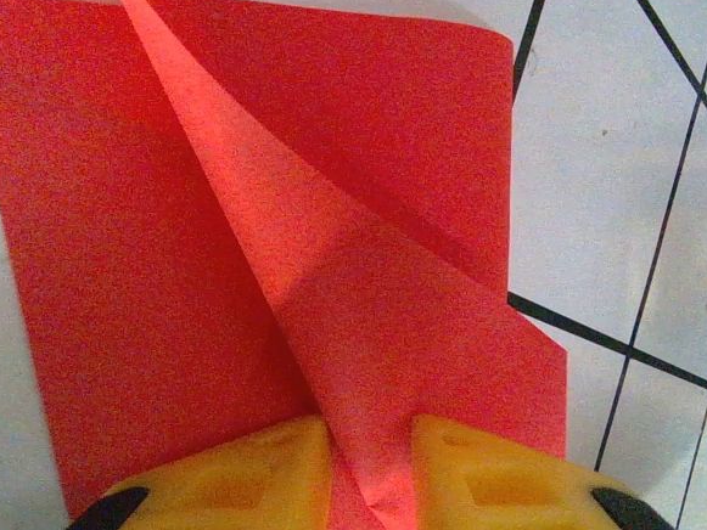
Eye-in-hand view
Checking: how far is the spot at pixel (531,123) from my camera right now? 0.119m
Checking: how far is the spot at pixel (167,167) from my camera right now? 0.068m
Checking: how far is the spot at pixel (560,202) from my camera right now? 0.131m
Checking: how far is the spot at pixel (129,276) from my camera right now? 0.068m
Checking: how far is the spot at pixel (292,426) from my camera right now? 0.083m
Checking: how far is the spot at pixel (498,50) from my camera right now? 0.105m
